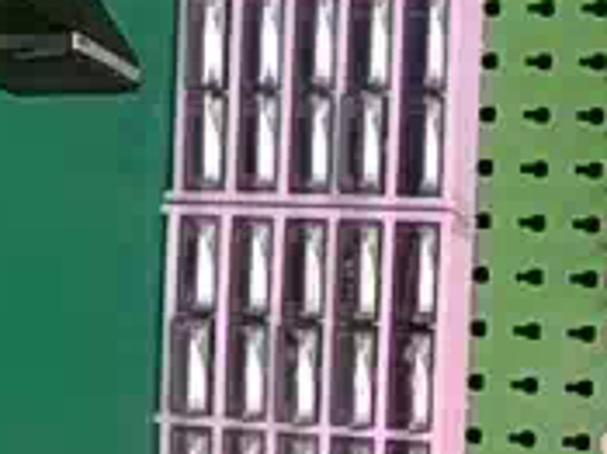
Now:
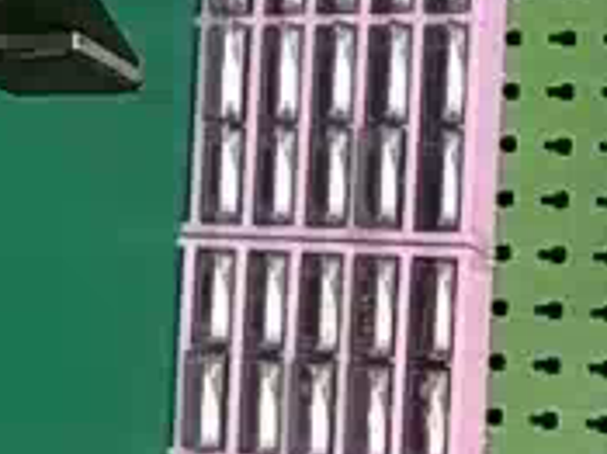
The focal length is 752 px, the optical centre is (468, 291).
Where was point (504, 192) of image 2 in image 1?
[484, 161]
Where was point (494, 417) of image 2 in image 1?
[476, 382]
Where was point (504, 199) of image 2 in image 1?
[484, 168]
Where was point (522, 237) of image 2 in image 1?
[501, 206]
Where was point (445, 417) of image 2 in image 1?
[429, 379]
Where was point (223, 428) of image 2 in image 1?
[210, 392]
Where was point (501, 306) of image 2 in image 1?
[482, 273]
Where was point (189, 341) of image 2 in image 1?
[174, 307]
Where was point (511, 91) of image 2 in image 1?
[490, 61]
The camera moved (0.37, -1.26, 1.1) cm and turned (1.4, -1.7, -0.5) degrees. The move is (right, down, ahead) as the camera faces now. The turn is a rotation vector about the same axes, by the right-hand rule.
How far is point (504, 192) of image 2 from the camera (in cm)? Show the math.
Match in image 1: (484, 161)
Lens distortion: small
Corrected for the turn = (484, 161) rotated by (-1.4, 1.7, 0.5) degrees = (507, 180)
Disparity in y = 180 - 192 = -12 px
Pixels from centre = 180 - 291 = -111 px
Depth = (focal length · move down - pixels from centre · move ahead) / disparity = (752 · (-1.26) - (-111) · 1.1) / (-12) = (-947.52 - (-122.1)) / (-12) = -825.42 / (-12) = 68.8 cm
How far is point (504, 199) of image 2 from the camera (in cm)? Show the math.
Match in image 1: (484, 168)
Lens distortion: small
Corrected for the turn = (484, 168) rotated by (-1.4, 1.7, 0.5) degrees = (507, 187)
Disparity in y = 187 - 199 = -12 px
Pixels from centre = 187 - 291 = -104 px
Depth = (focal length · move down - pixels from centre · move ahead) / disparity = (752 · (-1.26) - (-104) · 1.1) / (-12) = (-947.52 - (-114.4)) / (-12) = -833.12 / (-12) = 69.4 cm
